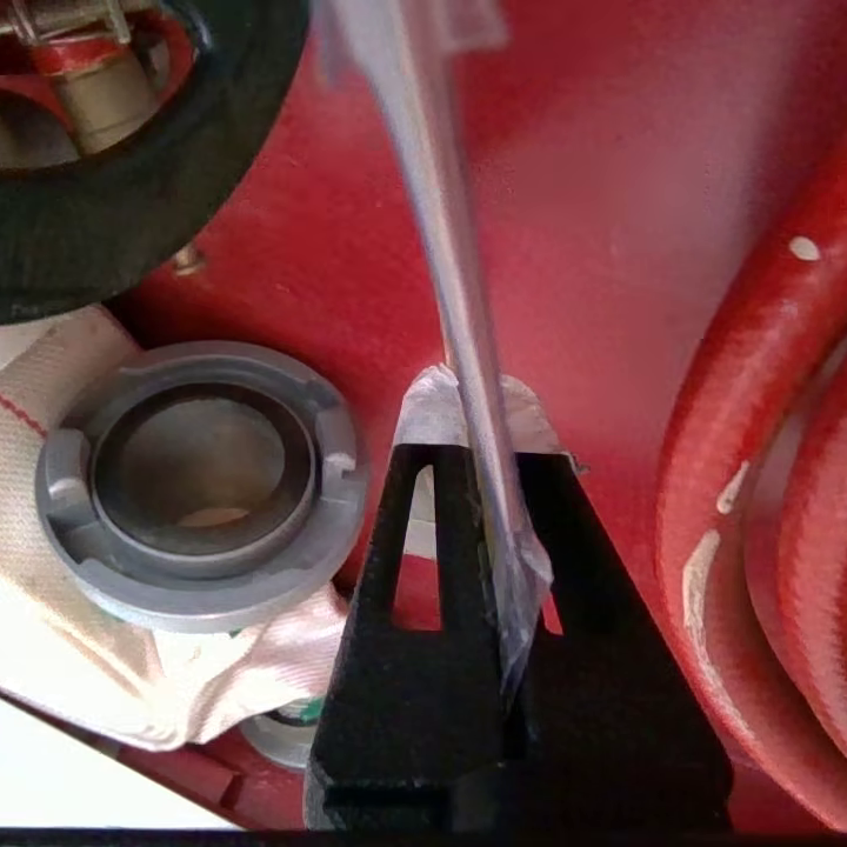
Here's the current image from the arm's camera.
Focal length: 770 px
Q: What width must the gripper clear to close on the grey round fitting at 200,466?
a) 36.6 cm
b) 19.3 cm
c) 10.2 cm
A: c
Q: What's the z-distance of the grey round fitting at 200,466 from the camera?
a) 26.7 cm
b) 13.0 cm
A: a
